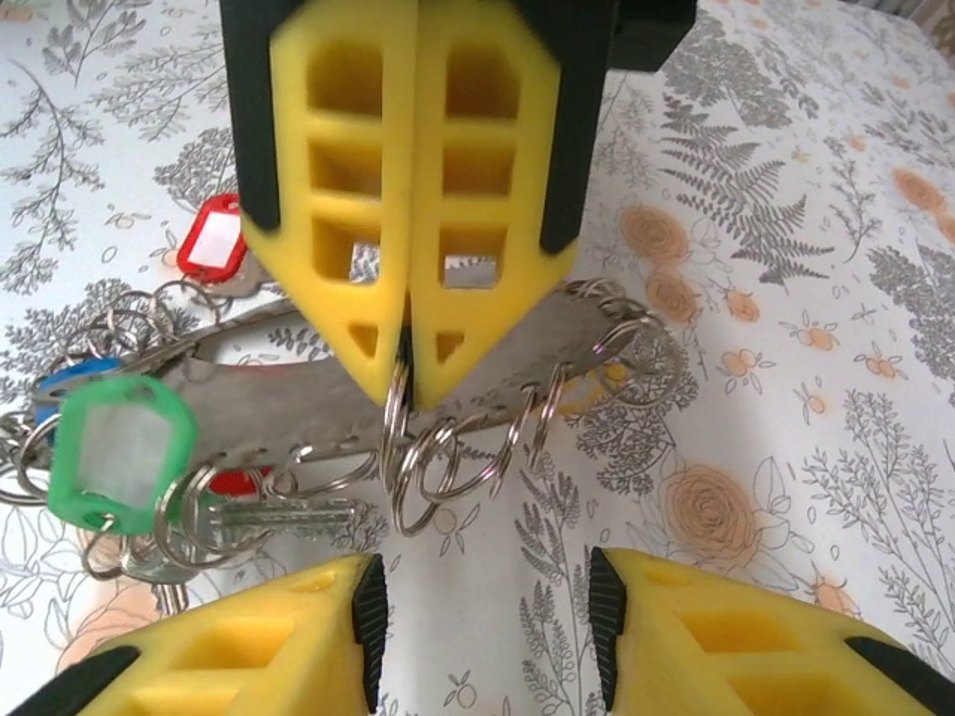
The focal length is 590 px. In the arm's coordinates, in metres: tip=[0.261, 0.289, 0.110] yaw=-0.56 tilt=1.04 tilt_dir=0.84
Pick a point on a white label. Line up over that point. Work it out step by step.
White label: pixel (214, 246)
Spot straight below the gripper: (396, 651)
Error right in the picture ≈ -0.082 m
Error up in the picture ≈ 0.141 m
Picture right, in the arm's axes = (cos(yaw), sin(yaw)) = (cos(-0.56), sin(-0.56)) = (0.847, -0.531)
Picture up, in the arm's axes = (-sin(yaw), cos(yaw)) = (0.531, 0.847)
Move = error right × picture right + error up × picture up = -0.082 × (0.847, -0.531) + 0.141 × (0.531, 0.847) = (0.005, 0.163) m
Goal = tip + move = (0.261, 0.289) + (0.005, 0.163) = (0.266, 0.452) m
Length of the move = √(0.005² + 0.163²) = 0.163 m
Lined up already (within 0.02 m)? 0.163 ≥ 0.02, so no
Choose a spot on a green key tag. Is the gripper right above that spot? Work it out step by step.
Green key tag: pixel (127, 433)
Spot straight below the gripper: (396, 651)
Error right in the picture ≈ -0.062 m
Error up in the picture ≈ 0.024 m
Picture right, in the arm's axes = (cos(yaw), sin(yaw)) = (cos(-0.56), sin(-0.56)) = (0.847, -0.531)
Picture up, in the arm's axes = (-sin(yaw), cos(yaw)) = (0.531, 0.847)
Move = error right × picture right + error up × picture up = -0.062 × (0.847, -0.531) + 0.024 × (0.531, 0.847) = (-0.040, 0.053) m
Goal = tip + move = (0.261, 0.289) + (-0.040, 0.053) = (0.221, 0.342) m
Length of the move = √((-0.040)² + 0.053²) = 0.066 m
Lined up (within 0.02 m)? 0.066 ≥ 0.02, so no
